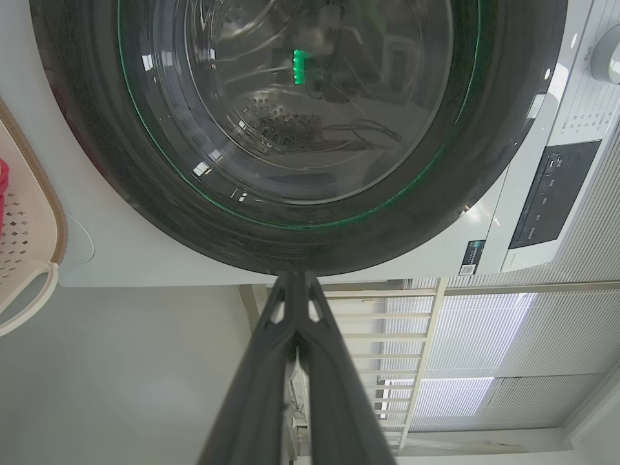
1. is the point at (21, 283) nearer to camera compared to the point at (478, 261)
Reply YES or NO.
YES
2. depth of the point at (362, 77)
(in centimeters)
36.1
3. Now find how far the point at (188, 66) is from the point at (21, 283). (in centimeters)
32.4
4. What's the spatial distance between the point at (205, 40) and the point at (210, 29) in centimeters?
1.3
